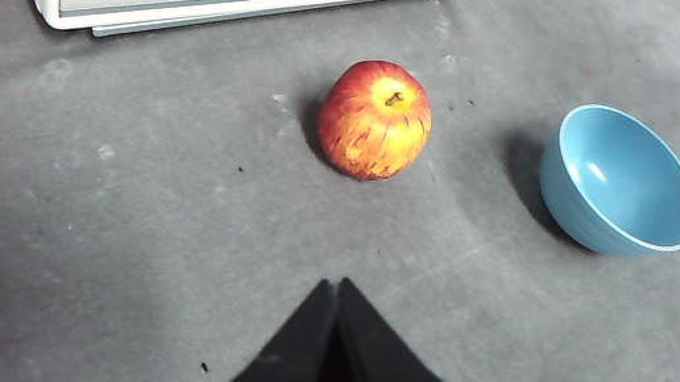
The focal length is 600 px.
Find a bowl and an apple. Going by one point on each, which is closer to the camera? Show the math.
Bowl: at (620, 179), depth ≈ 49.0 cm
Apple: at (376, 119), depth ≈ 36.9 cm
Compare the depths: 36.9 < 49.0
Closer to the camera: apple
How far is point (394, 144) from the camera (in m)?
0.373
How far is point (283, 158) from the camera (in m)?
0.398
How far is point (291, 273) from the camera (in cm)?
35.5
